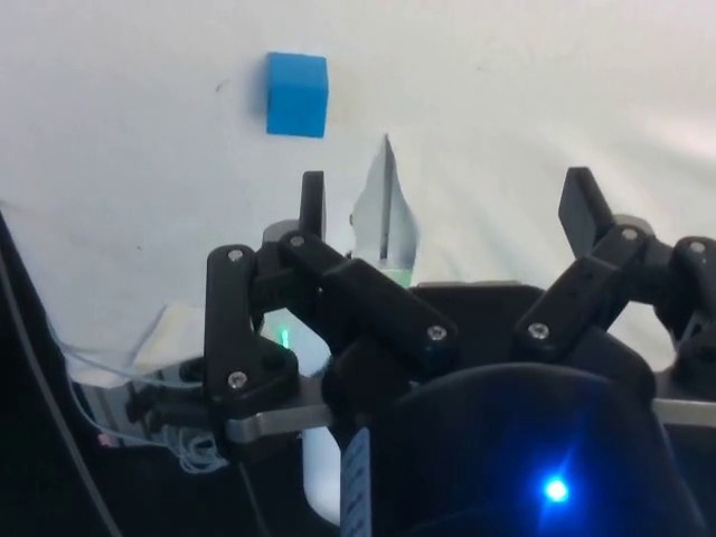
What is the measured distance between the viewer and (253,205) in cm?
68.5

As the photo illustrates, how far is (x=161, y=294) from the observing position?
0.766 m

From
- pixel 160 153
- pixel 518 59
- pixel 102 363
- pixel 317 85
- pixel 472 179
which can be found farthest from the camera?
pixel 102 363

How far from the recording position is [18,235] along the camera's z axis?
692mm

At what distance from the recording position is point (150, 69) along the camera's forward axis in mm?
578

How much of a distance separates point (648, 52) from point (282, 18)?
0.317 metres

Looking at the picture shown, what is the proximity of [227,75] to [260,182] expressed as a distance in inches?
4.53

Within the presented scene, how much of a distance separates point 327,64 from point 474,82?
132 mm

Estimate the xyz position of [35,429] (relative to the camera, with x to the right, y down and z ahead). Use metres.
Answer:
(-0.461, 0.211, 0.975)

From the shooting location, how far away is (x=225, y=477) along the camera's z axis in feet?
3.252

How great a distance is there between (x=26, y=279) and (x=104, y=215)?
131 millimetres

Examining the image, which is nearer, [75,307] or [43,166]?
[43,166]

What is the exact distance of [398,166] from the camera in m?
0.660

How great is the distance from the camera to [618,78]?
61.4cm

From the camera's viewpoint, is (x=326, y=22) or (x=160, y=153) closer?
(x=326, y=22)

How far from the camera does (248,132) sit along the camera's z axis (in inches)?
24.64

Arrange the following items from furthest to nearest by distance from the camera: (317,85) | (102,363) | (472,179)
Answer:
(102,363)
(472,179)
(317,85)

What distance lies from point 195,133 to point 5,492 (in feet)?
2.156

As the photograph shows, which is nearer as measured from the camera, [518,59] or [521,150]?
[518,59]

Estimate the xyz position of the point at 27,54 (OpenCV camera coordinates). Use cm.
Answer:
(-27.2, -18.5, 56.1)

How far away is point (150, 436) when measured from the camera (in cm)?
94.6

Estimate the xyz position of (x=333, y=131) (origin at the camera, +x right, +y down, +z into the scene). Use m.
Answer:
(-0.024, -0.138, 0.631)

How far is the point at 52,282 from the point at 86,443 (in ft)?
1.075
